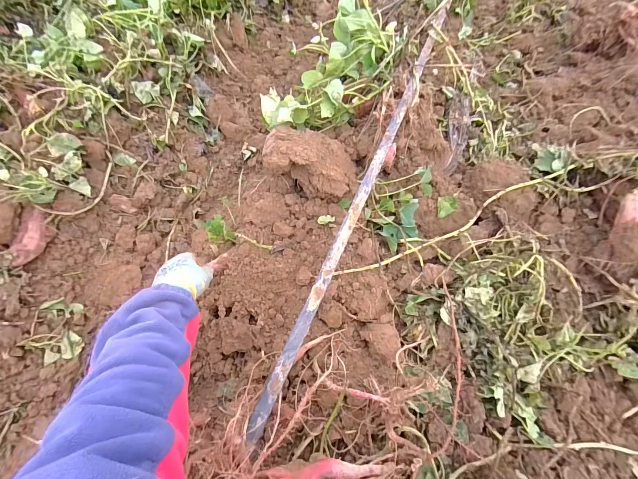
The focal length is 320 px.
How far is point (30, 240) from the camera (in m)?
0.784
